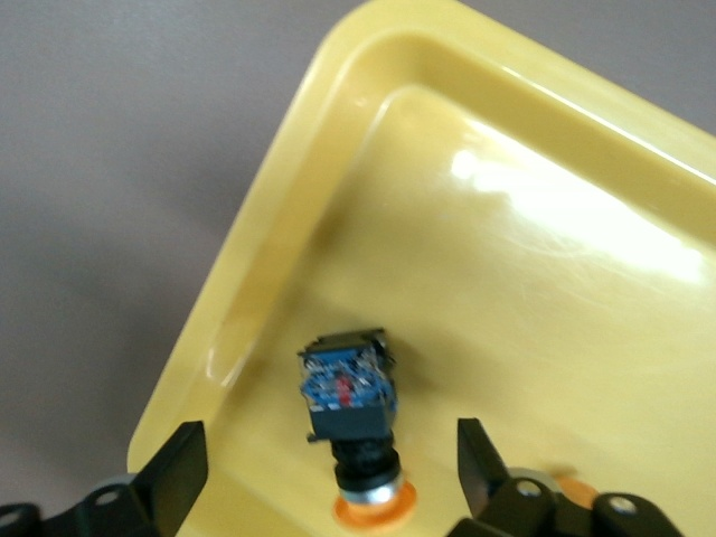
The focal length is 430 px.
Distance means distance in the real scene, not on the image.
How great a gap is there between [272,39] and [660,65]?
5.94 inches

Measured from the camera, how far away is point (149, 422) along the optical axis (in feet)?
0.656

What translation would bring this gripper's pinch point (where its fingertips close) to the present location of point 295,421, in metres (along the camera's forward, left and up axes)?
(0.048, 0.021, -0.014)

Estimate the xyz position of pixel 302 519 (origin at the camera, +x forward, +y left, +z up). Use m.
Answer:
(0.220, 0.030, -0.127)

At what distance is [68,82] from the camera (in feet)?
0.686

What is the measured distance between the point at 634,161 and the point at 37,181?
27.5cm

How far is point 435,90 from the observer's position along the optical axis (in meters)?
0.172

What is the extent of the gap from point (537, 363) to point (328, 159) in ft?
0.398

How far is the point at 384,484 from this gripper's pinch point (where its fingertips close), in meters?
0.037

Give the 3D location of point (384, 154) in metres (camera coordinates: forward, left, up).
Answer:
(0.181, -0.010, 0.048)

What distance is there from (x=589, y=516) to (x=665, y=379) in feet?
0.330

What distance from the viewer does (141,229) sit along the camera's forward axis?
21.3cm

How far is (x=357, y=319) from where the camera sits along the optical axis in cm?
19.6

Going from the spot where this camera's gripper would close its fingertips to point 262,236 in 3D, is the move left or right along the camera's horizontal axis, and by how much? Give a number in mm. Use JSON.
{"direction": "left", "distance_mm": 29}

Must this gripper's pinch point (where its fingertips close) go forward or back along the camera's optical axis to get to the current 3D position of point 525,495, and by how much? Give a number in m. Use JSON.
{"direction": "back", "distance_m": 0.062}

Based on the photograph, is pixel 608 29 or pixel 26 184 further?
pixel 26 184

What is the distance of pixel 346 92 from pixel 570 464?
0.180 metres

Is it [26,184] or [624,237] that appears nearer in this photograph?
[624,237]

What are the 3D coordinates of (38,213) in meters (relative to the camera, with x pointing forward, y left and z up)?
(0.226, 0.170, 0.030)

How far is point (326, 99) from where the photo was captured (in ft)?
0.523

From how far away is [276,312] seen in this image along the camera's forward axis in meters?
0.204

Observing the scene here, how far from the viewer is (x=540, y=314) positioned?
178mm

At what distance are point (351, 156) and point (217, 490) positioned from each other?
0.584ft

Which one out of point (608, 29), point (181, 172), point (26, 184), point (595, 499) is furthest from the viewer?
point (26, 184)

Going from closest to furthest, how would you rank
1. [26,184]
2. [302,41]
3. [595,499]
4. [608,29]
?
[595,499] < [608,29] < [302,41] < [26,184]

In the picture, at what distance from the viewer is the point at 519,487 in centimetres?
10.4

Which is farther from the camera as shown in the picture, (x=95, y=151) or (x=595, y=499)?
(x=95, y=151)
